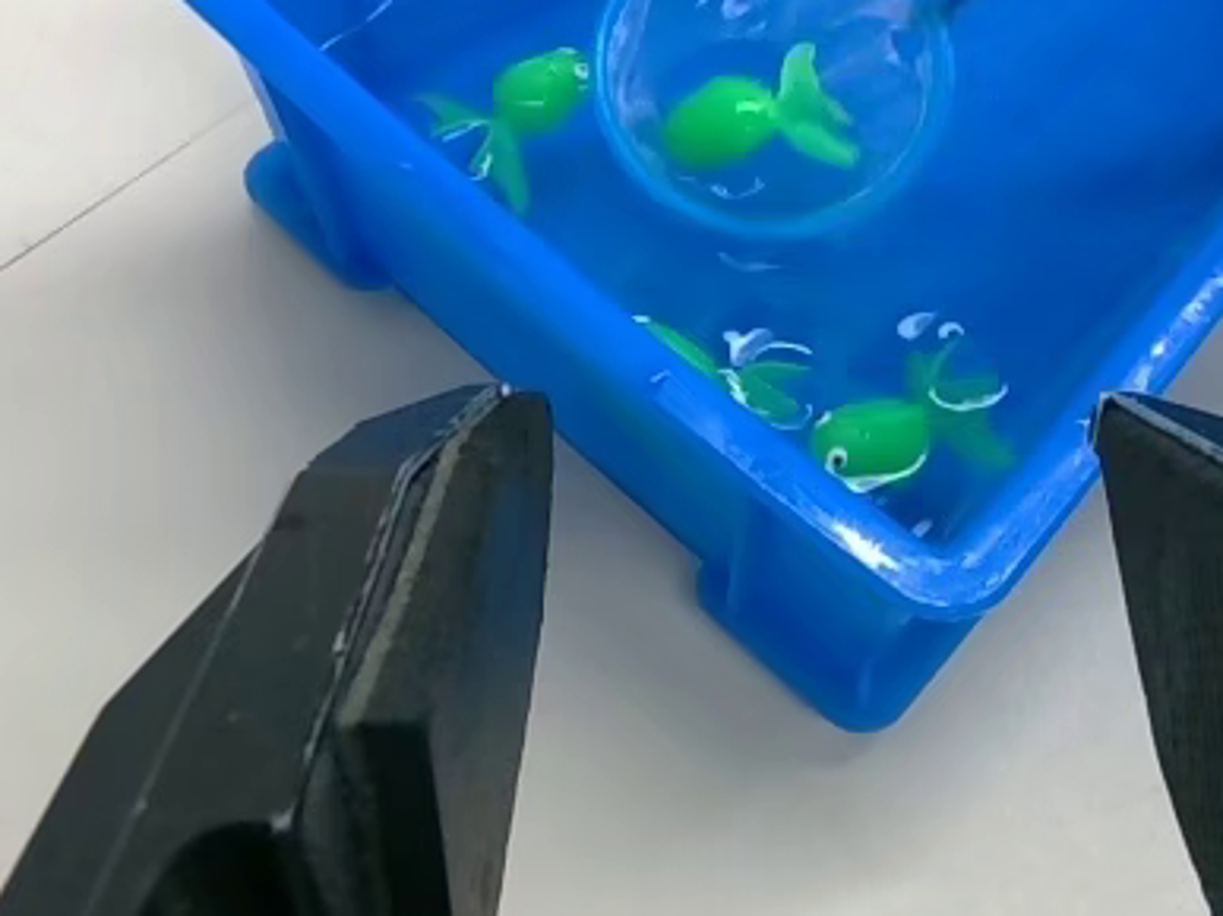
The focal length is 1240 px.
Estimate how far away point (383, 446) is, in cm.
7.7
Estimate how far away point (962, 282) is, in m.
0.246
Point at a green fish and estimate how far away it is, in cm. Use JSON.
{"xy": [750, 118], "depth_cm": 24.5}
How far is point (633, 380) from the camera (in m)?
0.171
